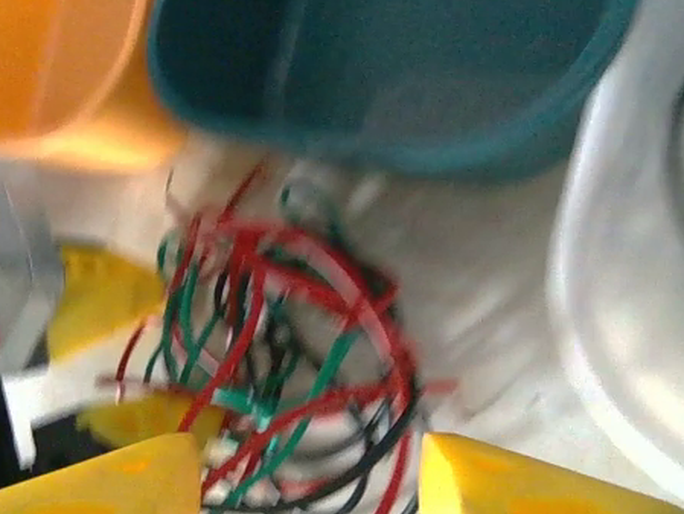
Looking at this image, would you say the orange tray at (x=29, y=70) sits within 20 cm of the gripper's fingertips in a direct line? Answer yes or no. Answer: No.
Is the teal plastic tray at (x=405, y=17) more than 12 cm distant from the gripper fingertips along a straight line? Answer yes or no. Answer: Yes.
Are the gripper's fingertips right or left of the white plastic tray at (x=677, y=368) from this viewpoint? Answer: Left.
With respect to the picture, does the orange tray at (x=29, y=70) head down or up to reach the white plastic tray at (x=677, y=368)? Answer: Down.
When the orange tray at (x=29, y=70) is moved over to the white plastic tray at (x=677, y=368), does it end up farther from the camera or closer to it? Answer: Closer.
